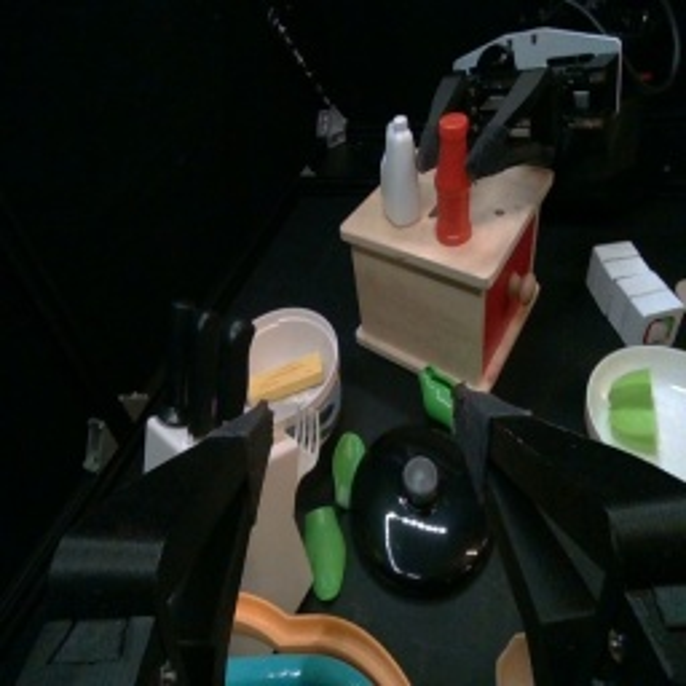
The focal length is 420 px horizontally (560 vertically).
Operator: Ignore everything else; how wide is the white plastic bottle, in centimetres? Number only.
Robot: 2.9
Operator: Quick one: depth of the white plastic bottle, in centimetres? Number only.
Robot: 34.4
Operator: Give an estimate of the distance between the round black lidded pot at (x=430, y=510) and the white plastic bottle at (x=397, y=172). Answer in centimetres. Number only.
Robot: 20.2
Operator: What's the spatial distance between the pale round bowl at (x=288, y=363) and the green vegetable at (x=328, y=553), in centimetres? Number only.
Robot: 15.3
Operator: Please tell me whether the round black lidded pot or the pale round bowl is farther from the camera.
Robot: pale round bowl
